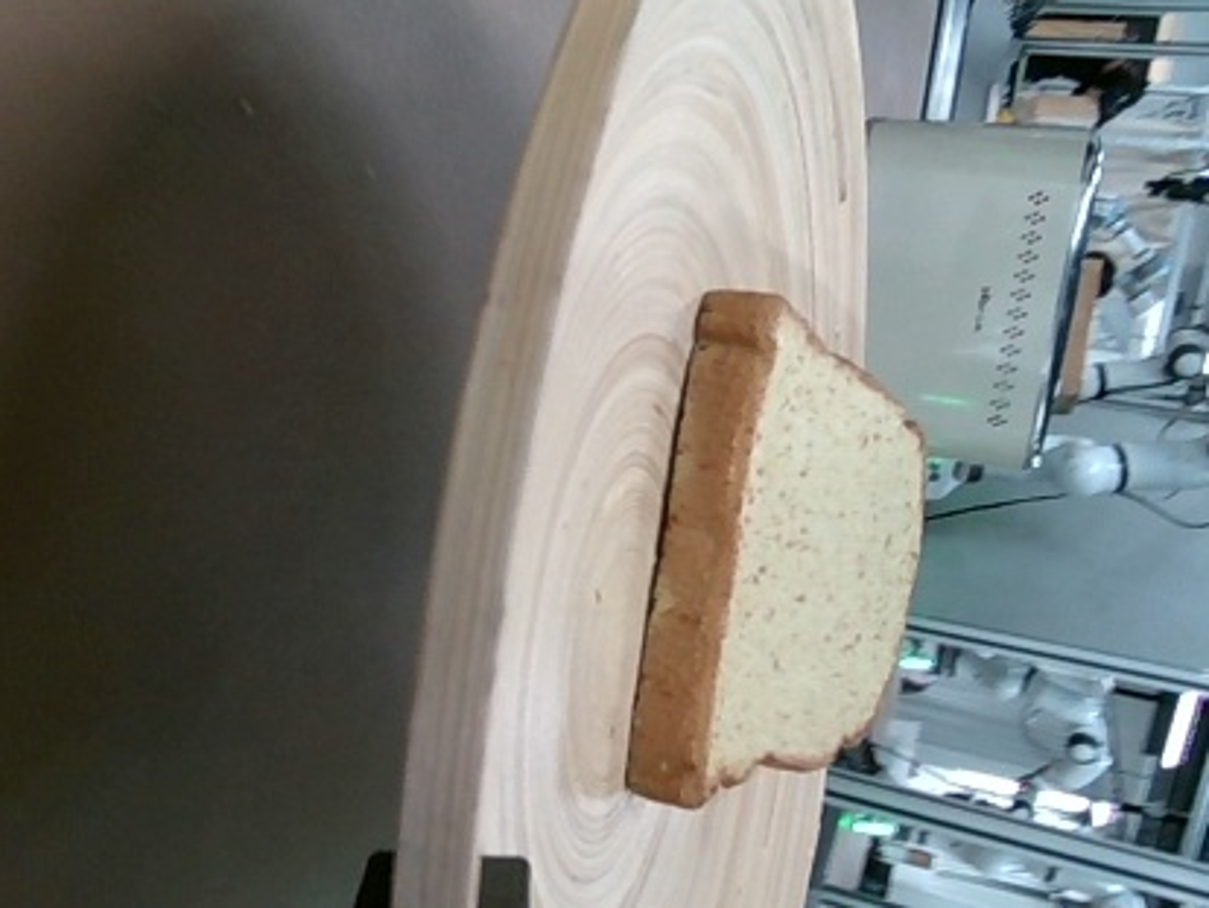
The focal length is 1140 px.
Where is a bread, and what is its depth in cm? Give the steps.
Location: (789, 541)
Edge pixels: (755, 765), (821, 346)
Span in pixels = sqrt((821 - 755)^2 + (765 - 346)^2) = 424 px
Real span: about 10.3 cm
Depth = focal length * real span / span in pixels = 1140 * 10.3 / 424 = 27.7 cm
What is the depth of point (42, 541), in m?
0.19
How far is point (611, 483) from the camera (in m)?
0.22
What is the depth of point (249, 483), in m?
0.24
